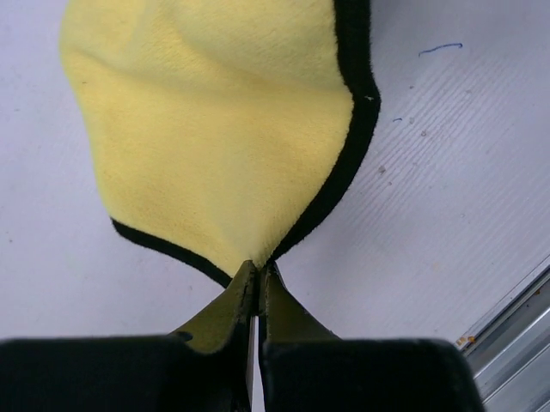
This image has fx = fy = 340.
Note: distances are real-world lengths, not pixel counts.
<question>Measure how far the spot at pixel (34, 237) and the spot at pixel (369, 209) are from each other.</question>
<answer>237 millimeters</answer>
<question>Need the camera-distance difference: the spot at pixel (510, 321) minus the spot at pixel (471, 42).</question>
<answer>About 31 millimeters further away.</answer>
<question>Please tell me the depth of the spot at pixel (34, 237) as seen from the camera.</question>
<answer>Depth: 240 millimeters.</answer>
